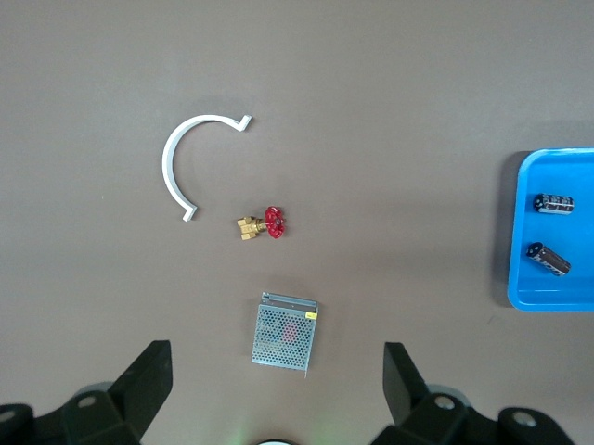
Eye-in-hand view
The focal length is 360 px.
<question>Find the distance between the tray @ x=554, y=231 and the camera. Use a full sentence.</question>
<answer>The tray @ x=554, y=231 lies at roughly 59.0 centimetres from the camera.</answer>
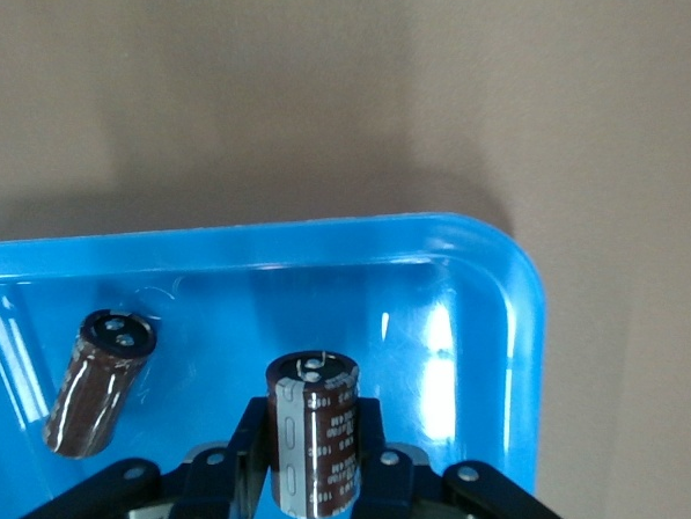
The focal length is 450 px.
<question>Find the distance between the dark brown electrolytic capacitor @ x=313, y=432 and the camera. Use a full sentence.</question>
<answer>The dark brown electrolytic capacitor @ x=313, y=432 lies at roughly 12.9 centimetres from the camera.</answer>
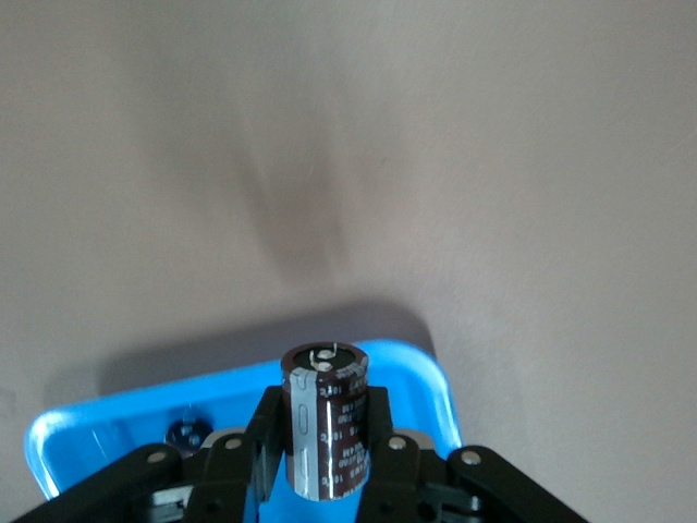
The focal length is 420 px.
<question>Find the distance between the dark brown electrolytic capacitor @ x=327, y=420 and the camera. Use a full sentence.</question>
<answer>The dark brown electrolytic capacitor @ x=327, y=420 lies at roughly 13.1 centimetres from the camera.</answer>
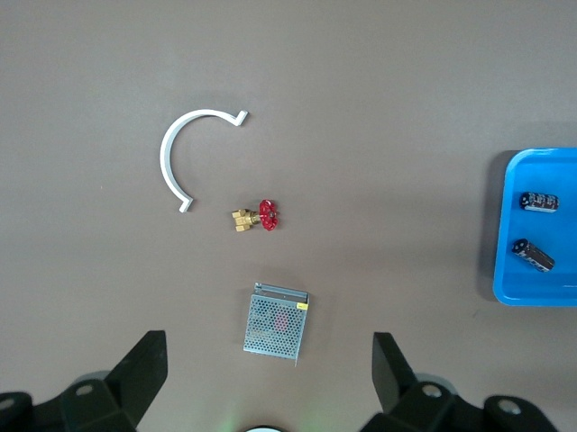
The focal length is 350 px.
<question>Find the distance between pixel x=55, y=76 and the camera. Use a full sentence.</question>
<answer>Pixel x=55, y=76 lies at roughly 57.8 centimetres from the camera.</answer>
